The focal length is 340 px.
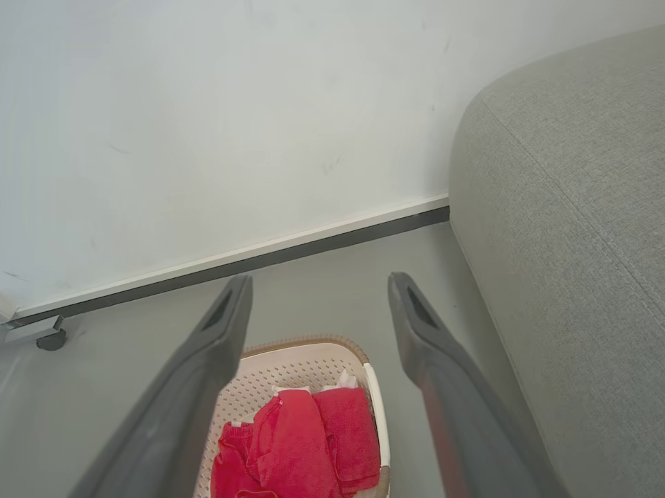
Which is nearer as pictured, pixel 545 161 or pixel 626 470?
pixel 626 470

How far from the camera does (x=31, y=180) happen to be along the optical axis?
1.989 ft

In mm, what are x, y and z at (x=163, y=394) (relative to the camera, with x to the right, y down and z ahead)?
(-34, 30, 68)

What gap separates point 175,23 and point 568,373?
0.602 meters

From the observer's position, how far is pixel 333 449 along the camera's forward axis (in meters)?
0.408

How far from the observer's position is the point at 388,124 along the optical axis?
57.1 centimetres

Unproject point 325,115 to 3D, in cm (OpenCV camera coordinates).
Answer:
(-1.0, -21.9, 55.5)

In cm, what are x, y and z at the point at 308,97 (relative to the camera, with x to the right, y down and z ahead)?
(-3.7, -23.9, 53.4)

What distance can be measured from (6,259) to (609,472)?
1.051m

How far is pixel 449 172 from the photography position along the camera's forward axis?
50.9cm

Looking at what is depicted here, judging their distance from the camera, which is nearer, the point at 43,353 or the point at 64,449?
the point at 64,449

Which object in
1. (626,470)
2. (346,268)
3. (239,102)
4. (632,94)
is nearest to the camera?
(626,470)

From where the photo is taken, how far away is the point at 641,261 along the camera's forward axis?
21.5cm

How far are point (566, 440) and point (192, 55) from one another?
629 millimetres

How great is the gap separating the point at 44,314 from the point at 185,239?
1.545ft

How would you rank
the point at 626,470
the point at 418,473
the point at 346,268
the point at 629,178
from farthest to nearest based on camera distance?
the point at 346,268
the point at 418,473
the point at 629,178
the point at 626,470

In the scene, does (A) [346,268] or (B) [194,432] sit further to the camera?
(A) [346,268]

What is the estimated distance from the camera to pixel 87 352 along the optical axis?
758 mm

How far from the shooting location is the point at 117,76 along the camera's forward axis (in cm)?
50.0

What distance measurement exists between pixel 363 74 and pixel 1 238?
0.805m

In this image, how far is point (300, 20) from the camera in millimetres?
464

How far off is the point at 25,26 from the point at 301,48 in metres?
0.387

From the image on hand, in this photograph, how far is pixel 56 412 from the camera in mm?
663
